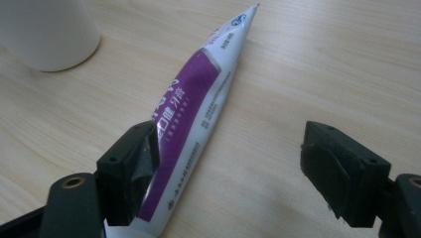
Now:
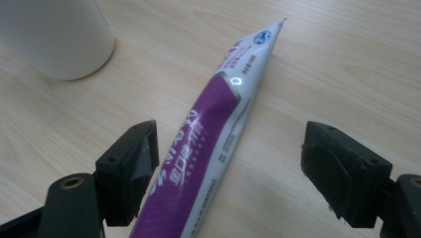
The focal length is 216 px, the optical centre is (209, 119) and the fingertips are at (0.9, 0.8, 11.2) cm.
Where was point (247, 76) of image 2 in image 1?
[226, 51]
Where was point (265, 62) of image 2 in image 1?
[242, 40]
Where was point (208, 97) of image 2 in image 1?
[189, 68]
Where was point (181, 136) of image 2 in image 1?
[163, 101]
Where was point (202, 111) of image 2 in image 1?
[184, 79]
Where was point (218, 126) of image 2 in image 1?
[199, 93]
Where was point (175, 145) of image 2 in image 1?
[157, 109]
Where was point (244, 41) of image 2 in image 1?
[223, 26]
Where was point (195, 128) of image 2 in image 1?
[176, 93]
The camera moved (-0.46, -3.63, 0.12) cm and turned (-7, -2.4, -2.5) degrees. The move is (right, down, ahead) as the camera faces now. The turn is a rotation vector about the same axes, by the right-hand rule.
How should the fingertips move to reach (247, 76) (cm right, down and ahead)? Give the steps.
In image 1: (226, 51)
Lens distortion: small
Corrected for the turn = (226, 51) rotated by (7, 2.4, 2.5) degrees = (240, 21)
Shift in y = 21 - 76 = -55 px
Pixels from centre = 21 - 119 = -98 px
Depth = (focal length · move down - pixels from centre · move ahead) / shift = (216 · (-3.63) - (-98) · 0.12) / (-55) = (-784.08 - (-11.76)) / (-55) = -772.32 / (-55) = 14.0 cm
Right of the camera = (x - centre x) · depth / focal length = (247 - 209) · 14.0 / 216 = 2.5 cm
Down from the camera = (y - centre y) · depth / focal length = (76 - 119) · 14.0 / 216 = -2.8 cm
From the fingertips = (right, down, depth) - fingertips = (2.5, -2.8, 14.0) - (0.9, 0.8, 11.2) = (1.6, -3.6, 2.8) cm
Between the fingers? no
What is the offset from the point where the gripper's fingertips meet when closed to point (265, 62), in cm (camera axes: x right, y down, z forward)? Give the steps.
In image 1: (242, 40)
Lens distortion: small
Corrected for the turn = (242, 40) rotated by (7, 2.4, 2.5) degrees = (258, 10)
Shift in y = 10 - 62 = -52 px
Pixels from centre = 10 - 119 = -109 px
Depth = (focal length · move down - pixels from centre · move ahead) / shift = (216 · (-3.63) - (-109) · 0.12) / (-52) = (-784.08 - (-13.08)) / (-52) = -771 / (-52) = 14.8 cm
Right of the camera = (x - centre x) · depth / focal length = (265 - 209) · 14.8 / 216 = 3.8 cm
Down from the camera = (y - centre y) · depth / focal length = (62 - 119) · 14.8 / 216 = -3.9 cm
From the fingertips = (right, down, depth) - fingertips = (3.8, -3.9, 14.8) - (0.9, 0.8, 11.2) = (2.9, -4.7, 3.6) cm
Between the fingers? no
